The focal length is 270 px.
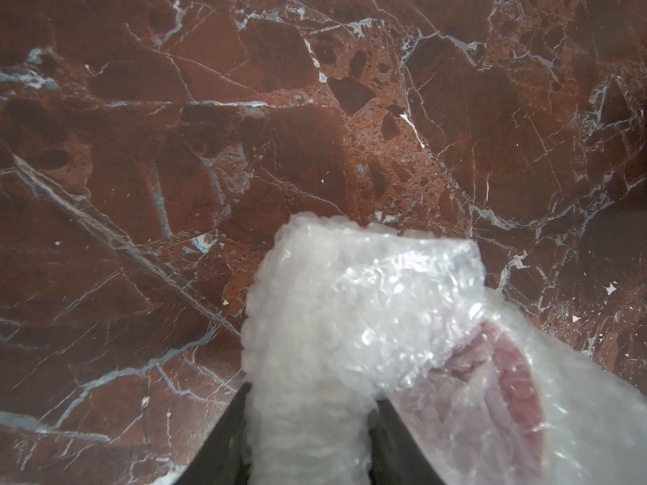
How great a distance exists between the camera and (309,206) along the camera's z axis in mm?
164

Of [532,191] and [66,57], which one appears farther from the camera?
[532,191]

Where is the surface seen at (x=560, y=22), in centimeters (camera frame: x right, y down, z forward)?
(20.5, -17.9, 24.6)

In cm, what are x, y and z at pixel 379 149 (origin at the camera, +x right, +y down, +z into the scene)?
(3.7, -5.8, 18.2)

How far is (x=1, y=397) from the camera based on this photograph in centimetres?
11.4

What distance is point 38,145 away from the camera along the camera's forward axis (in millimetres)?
123

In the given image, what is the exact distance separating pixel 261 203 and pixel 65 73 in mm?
112

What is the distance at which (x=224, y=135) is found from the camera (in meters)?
0.15

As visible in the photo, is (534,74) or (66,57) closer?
(66,57)

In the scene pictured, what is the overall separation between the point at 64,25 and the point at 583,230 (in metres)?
0.38

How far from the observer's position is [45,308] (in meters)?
0.12

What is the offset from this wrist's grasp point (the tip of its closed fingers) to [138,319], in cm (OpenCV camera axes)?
(-8.9, -1.4, 3.7)

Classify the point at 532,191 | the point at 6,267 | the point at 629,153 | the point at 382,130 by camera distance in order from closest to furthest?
the point at 6,267, the point at 382,130, the point at 532,191, the point at 629,153

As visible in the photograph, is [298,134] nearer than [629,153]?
Yes

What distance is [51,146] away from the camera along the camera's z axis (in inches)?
4.90

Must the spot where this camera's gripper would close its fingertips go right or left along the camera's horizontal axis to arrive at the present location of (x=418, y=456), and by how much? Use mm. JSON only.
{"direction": "right", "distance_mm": 27}

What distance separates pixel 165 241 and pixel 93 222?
34 millimetres

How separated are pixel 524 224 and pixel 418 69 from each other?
0.448ft

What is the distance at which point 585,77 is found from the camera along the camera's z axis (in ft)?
0.83

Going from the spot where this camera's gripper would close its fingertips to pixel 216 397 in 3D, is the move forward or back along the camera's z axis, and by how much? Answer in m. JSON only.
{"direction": "forward", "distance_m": 0.046}

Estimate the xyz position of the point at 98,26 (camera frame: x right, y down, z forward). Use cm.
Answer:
(-11.7, -10.5, 13.3)

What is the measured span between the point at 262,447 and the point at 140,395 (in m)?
0.10

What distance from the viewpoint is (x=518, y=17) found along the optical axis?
0.23 metres

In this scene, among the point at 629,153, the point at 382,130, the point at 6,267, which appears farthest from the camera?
the point at 629,153

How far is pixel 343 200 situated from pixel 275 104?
0.07 metres

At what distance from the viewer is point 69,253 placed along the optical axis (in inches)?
4.90

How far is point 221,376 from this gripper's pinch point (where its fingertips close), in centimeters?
7.1
